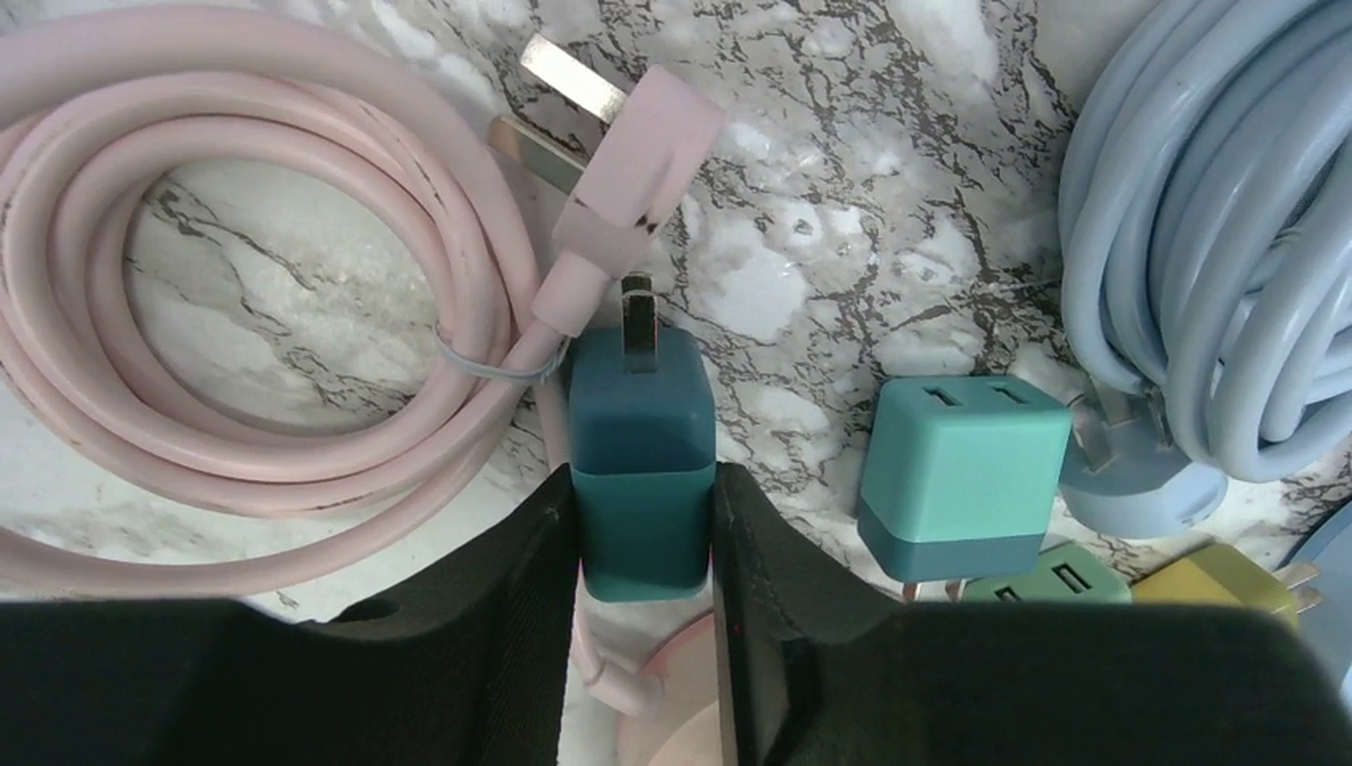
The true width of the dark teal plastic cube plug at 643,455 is 1.0 inches.
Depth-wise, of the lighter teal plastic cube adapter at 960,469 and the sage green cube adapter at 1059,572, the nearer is the lighter teal plastic cube adapter.
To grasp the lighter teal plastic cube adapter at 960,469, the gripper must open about 1.7 inches.
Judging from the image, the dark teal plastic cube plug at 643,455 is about 1.9 inches long.
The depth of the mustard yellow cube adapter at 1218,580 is 8.0 inches.
